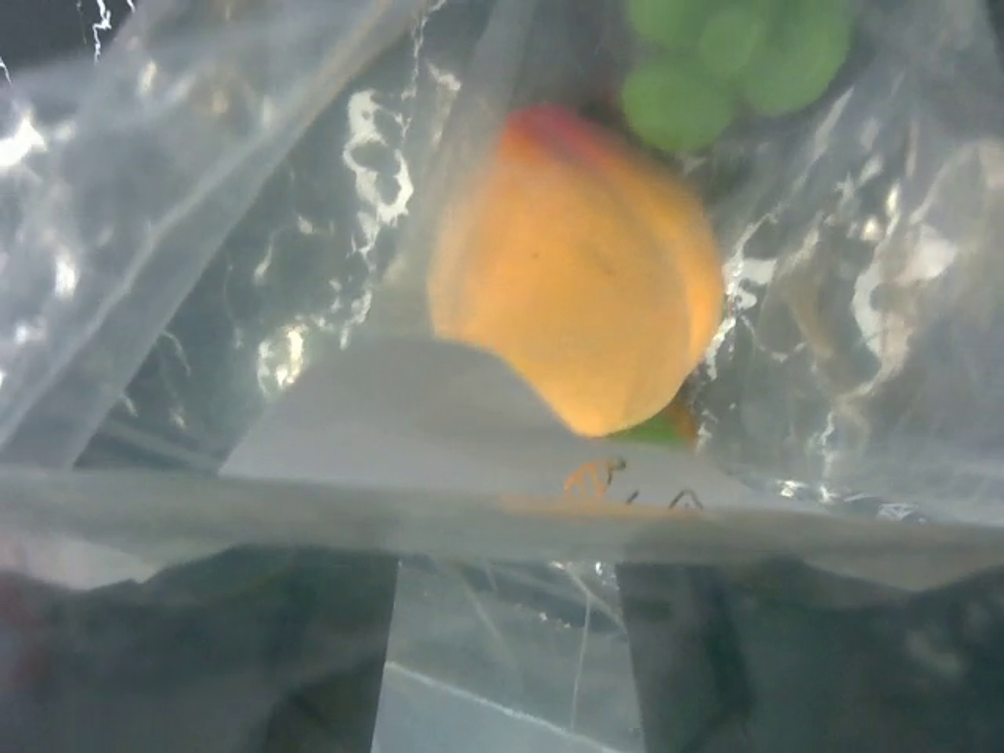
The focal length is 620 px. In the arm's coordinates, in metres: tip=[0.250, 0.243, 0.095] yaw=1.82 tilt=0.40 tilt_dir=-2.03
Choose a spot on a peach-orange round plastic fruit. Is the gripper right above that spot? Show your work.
Peach-orange round plastic fruit: at (576, 270)
Where the gripper would land: (578, 302)
Gap right in the picture ≈ 0.010 m
Gap up in the picture ≈ 0.040 m
Picture right, in the arm's axes = (cos(yaw), sin(yaw)) = (cos(1.82), sin(1.82)) = (-0.247, 0.969)
Picture up, in the arm's axes = (-sin(yaw), cos(yaw)) = (-0.969, -0.247)
Move = gap right * picture right + gap up * picture up = 0.010 * (-0.247, 0.969) + 0.040 * (-0.969, -0.247) = (-0.041, 0.000) m
New position = tip + move = (0.250, 0.243) + (-0.041, 0.000) = (0.209, 0.243) m
Distance to move = sqrt((-0.041)^2 + 0.000^2) = 0.041 m
Lined up (within 0.02 m)? 0.041 >= 0.02, so no
